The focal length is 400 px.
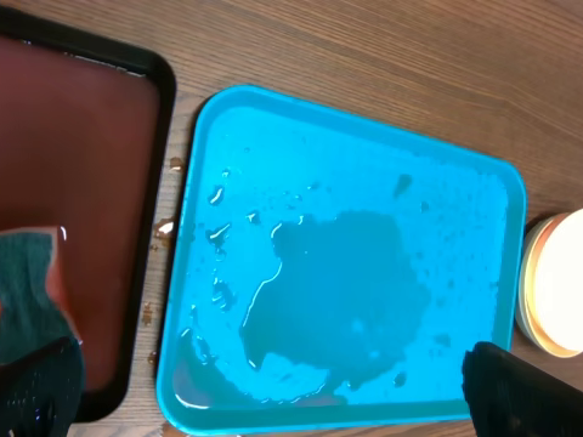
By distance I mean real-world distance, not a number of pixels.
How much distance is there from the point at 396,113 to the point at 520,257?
0.247 m

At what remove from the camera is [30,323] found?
0.873 feet

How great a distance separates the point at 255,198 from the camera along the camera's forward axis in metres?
0.360

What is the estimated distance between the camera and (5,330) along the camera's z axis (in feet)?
0.860

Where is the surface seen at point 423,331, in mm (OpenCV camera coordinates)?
(147, 127, 447)

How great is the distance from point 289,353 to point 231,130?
0.216 metres

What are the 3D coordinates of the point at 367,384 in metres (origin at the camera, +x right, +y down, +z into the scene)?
(0.079, 0.174, 0.416)

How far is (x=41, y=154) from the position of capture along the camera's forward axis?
0.938 feet

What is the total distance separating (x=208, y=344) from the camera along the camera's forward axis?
34.3 cm

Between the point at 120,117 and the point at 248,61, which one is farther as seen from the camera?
the point at 248,61

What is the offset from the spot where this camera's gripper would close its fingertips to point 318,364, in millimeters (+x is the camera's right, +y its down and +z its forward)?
(31, 111, 296)

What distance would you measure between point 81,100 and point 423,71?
350 millimetres

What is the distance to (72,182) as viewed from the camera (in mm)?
295

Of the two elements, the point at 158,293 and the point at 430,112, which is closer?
the point at 158,293

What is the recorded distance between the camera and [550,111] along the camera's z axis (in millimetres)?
541

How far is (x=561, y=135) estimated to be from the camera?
551 mm

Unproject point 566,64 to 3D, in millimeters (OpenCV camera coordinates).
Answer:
(378, -211, 553)

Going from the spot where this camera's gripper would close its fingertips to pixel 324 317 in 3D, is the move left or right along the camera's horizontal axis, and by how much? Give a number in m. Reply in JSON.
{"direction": "right", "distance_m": 0.038}

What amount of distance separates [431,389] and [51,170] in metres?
0.443

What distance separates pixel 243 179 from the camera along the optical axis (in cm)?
35.5

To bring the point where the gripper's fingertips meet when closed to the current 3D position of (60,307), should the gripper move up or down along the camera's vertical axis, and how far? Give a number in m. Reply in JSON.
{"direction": "down", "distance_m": 0.031}

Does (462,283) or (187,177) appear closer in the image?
(187,177)

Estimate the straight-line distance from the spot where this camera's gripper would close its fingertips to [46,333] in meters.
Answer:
0.247

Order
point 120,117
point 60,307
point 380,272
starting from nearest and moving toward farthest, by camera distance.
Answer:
point 60,307 < point 120,117 < point 380,272

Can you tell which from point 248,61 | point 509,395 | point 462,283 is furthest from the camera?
point 462,283

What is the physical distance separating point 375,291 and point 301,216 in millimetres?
118

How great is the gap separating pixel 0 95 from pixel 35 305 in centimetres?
15.3
